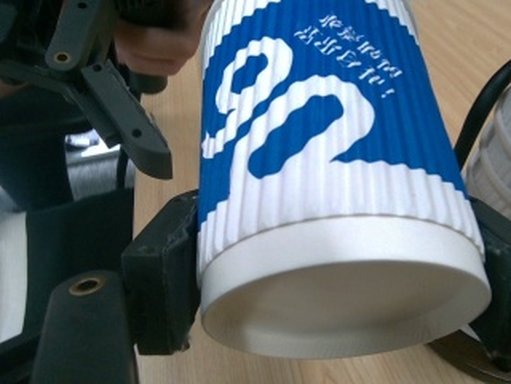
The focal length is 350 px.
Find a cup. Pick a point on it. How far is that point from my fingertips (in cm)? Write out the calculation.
Where the fingertips would meet: pixel (319, 211), depth ≈ 11.2 cm
Cup: pixel (329, 184), depth ≈ 5.9 cm
Forward = object depth − fingertip depth = 5.9 − 11.2 = -5.3 cm
Right of the fingertips ≈ -0.2 cm
Down from the fingertips ≈ -0.8 cm
Straight-line distance = √(forward² + right² + down²) = √((-5.3)² + (-0.2)² + (-0.8)²) = 5.4 cm
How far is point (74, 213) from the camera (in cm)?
32.3
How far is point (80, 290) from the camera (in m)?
0.06
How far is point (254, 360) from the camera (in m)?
0.18
